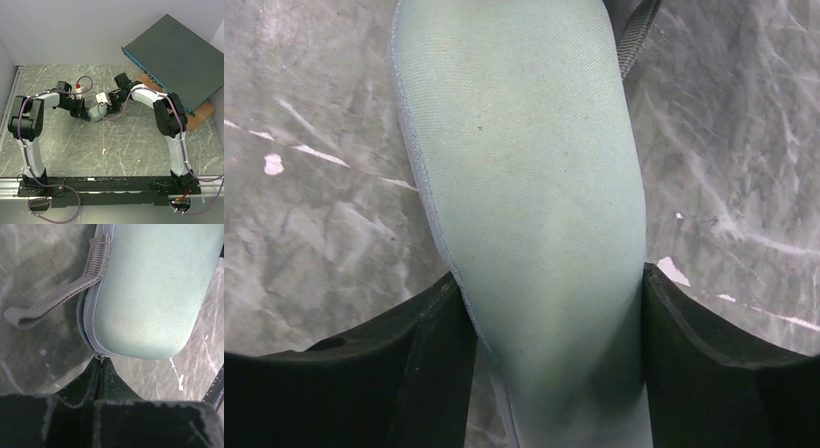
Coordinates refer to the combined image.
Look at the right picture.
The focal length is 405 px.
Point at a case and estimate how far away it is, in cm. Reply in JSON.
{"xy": [535, 187], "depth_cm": 11.0}
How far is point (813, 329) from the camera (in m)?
0.223
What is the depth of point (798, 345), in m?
0.221
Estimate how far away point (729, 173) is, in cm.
19.6
